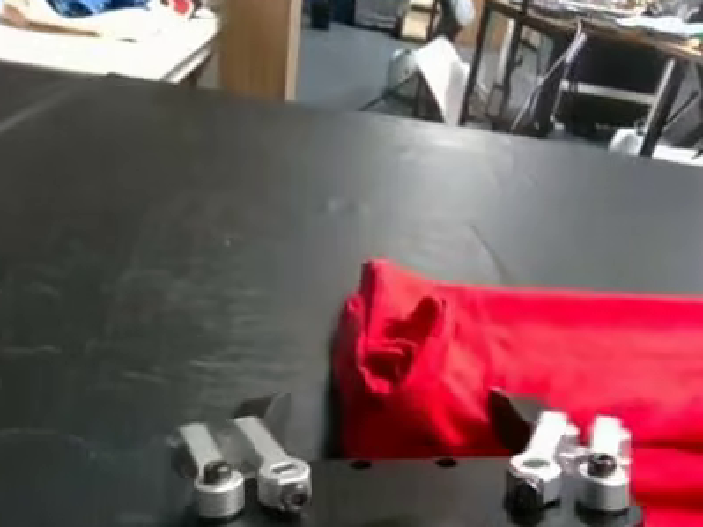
Comparing how far the shirt at (x=395, y=339) and the spot at pixel (x=622, y=240) are from the camera, the nearer is the shirt at (x=395, y=339).
The nearer to the camera, of the spot at pixel (x=451, y=66) and the spot at pixel (x=62, y=402), is the spot at pixel (x=62, y=402).
The 3D distance between the spot at pixel (x=62, y=402) and the shirt at (x=395, y=339) comes to 128 millimeters.
The straight-line distance between the spot at pixel (x=686, y=108) and the spot at pixel (x=451, y=66) is 1250 millimeters.
The 3D distance between the spot at pixel (x=309, y=302) and the spot at pixel (x=430, y=339) comes to 80 millimeters.
The photo places the spot at pixel (x=702, y=467) at a depth of 201 millimeters.
